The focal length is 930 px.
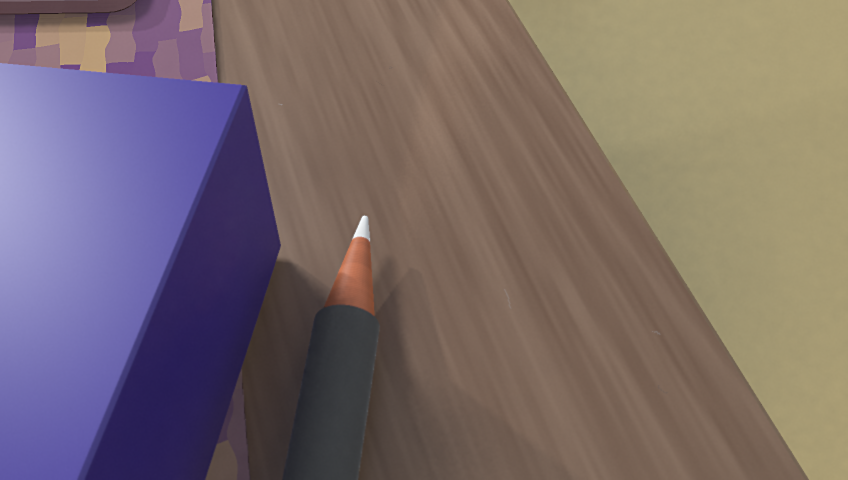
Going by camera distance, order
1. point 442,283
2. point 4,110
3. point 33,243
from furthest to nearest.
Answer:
point 442,283
point 4,110
point 33,243

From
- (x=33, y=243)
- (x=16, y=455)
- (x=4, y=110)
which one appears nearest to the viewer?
(x=16, y=455)

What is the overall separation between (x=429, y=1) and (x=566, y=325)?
5.72 inches

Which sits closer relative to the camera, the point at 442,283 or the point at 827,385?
the point at 442,283

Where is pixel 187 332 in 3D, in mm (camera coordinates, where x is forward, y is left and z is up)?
(191, 49, -19)

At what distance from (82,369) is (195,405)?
0.134 feet

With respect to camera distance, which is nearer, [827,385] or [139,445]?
[139,445]

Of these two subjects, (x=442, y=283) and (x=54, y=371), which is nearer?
(x=54, y=371)

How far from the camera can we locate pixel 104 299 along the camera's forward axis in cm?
17.3

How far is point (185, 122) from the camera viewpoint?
20.4 centimetres

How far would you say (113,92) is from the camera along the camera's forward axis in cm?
21.1

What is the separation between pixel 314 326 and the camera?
22.8 centimetres

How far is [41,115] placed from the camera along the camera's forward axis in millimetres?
206

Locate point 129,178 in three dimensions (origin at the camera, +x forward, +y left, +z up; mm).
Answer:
(193, 61, 13)

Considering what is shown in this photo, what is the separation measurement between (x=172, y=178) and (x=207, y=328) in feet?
0.11

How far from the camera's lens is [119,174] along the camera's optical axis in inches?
7.64

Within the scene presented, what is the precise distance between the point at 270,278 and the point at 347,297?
3.3 cm

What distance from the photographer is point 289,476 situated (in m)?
0.20

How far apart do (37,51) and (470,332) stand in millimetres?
184

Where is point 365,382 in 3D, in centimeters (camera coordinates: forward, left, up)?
(21.8, 1.4, -3.4)

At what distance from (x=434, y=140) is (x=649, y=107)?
1462 millimetres

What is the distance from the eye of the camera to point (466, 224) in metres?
0.27

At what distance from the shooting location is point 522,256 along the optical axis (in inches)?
10.13
